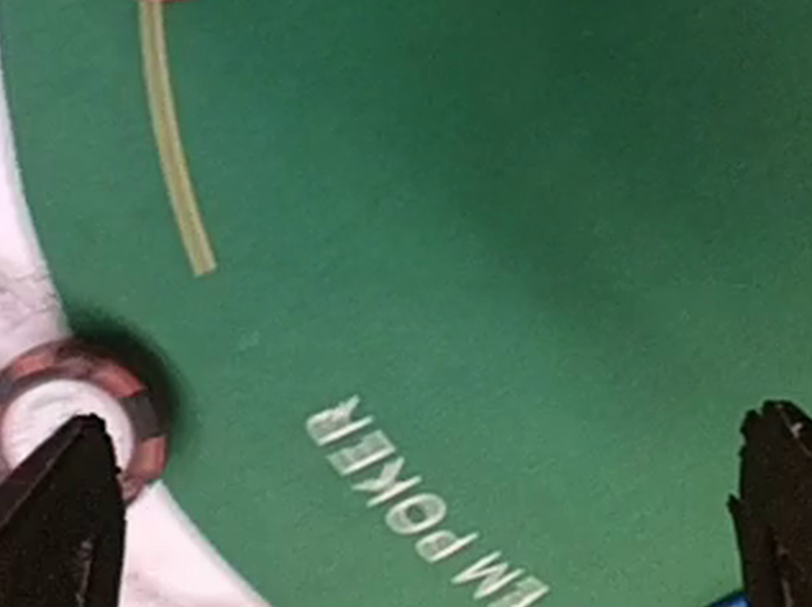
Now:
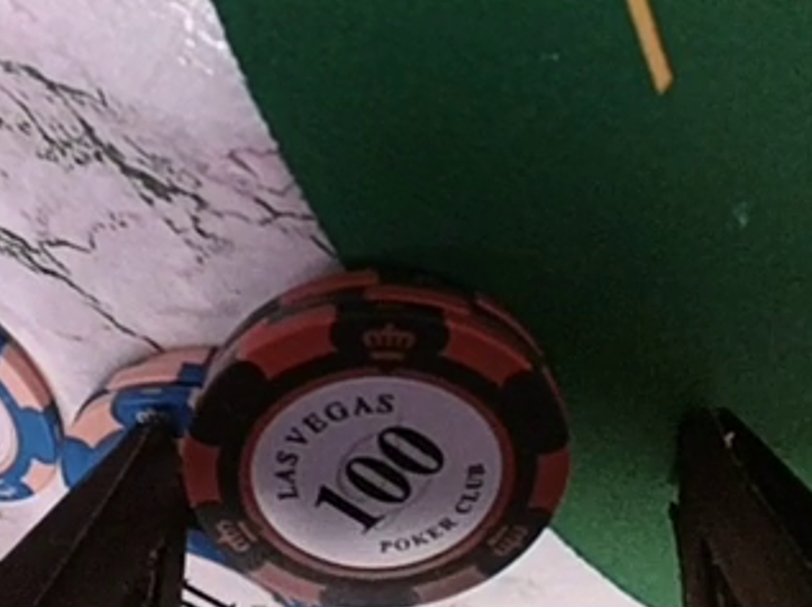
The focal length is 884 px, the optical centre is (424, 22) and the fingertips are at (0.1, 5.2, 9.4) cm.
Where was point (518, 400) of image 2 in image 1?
[135, 408]
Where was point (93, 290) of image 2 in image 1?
out of view
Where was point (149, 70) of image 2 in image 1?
out of view
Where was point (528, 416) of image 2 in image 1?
[141, 417]
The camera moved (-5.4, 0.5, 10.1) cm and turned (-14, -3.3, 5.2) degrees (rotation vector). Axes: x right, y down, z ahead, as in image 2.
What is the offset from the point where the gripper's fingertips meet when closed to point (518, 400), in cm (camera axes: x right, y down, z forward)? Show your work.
Same point in image 1: (135, 408)
Lens distortion: too large to triangulate
Depth by eye: about 8.0 cm
Right of the camera: about 0.9 cm
Down from the camera: about 3.7 cm
From the fingertips = (right, down, depth) - fingertips = (0.9, 3.7, 8.0) - (0.1, 5.2, 9.4) = (0.8, -1.5, -1.4) cm
If I closed now, would that point be between the fingertips? no
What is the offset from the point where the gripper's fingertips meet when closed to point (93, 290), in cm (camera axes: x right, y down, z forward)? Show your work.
Same point in image 1: out of view, so can't triangulate
Depth by eye: about 9.7 cm
Right of the camera: about -4.0 cm
Down from the camera: about 3.2 cm
From the fingertips = (right, down, depth) - fingertips = (-4.0, 3.2, 9.7) - (0.1, 5.2, 9.4) = (-4.1, -2.0, 0.3) cm
If I closed now, would that point be between the fingertips? maybe
